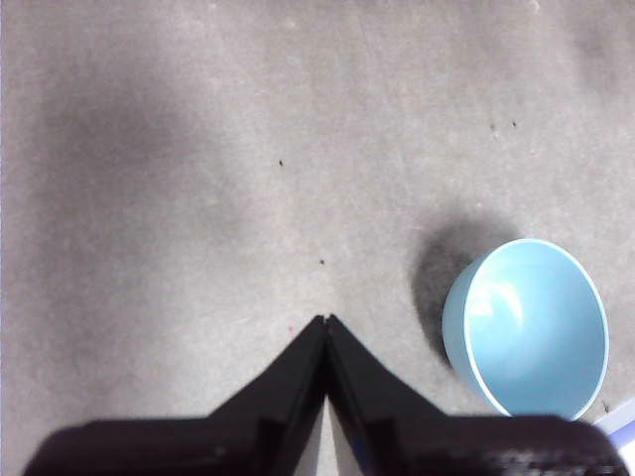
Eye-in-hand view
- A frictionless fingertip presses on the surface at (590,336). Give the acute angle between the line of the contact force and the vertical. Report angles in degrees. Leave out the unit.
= 70
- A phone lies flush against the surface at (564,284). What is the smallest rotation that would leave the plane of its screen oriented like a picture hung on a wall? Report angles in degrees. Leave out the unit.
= 19
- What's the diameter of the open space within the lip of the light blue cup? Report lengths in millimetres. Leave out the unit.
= 116
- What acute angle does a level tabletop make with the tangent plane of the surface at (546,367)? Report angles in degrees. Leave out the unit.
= 61
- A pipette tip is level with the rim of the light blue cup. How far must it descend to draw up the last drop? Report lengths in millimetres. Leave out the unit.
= 57
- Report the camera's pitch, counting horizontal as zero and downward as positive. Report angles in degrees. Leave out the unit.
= 68
